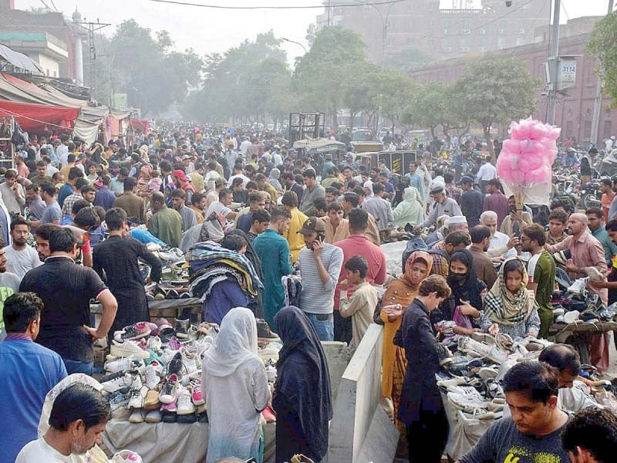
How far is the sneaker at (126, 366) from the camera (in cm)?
612.9
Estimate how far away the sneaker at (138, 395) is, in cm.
560.9
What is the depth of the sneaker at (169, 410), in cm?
549.2
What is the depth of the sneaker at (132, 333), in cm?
679.3
